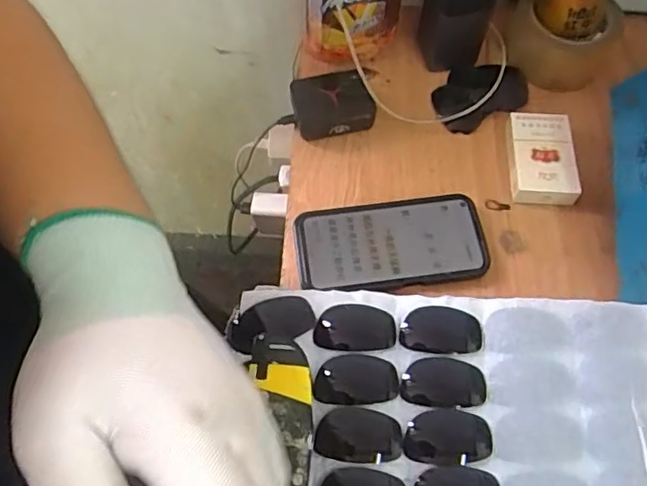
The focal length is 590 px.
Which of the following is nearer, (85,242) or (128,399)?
(128,399)

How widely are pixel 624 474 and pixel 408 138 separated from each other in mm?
343

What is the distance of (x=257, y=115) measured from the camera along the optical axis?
88.5 centimetres

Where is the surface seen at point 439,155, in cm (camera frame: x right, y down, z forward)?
(11.4, -8.6, 57.4)

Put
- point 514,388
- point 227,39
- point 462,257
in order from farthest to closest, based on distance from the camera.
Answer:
point 227,39 > point 462,257 > point 514,388

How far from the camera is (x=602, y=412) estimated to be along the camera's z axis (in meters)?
0.380

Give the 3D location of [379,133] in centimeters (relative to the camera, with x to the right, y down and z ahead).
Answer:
(5.5, -10.9, 58.3)

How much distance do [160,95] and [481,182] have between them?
1.624 ft

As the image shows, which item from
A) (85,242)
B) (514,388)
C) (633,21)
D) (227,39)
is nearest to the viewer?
(85,242)

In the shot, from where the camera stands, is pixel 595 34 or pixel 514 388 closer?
pixel 514 388

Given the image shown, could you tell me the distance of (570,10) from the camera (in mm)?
556

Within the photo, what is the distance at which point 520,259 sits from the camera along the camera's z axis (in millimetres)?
530

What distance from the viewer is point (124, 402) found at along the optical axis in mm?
188

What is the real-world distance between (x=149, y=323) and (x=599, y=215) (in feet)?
1.521

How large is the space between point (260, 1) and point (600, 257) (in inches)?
18.52

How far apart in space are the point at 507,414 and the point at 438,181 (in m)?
0.246

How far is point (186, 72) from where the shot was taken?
80.4 centimetres

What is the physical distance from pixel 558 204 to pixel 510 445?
0.259 m

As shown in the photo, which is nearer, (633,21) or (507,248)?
(507,248)

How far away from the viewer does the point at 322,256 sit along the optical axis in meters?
0.516

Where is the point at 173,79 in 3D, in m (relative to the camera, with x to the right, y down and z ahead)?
(-0.208, -0.226, 0.814)

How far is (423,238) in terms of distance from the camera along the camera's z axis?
0.518 m

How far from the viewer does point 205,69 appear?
80.0 centimetres
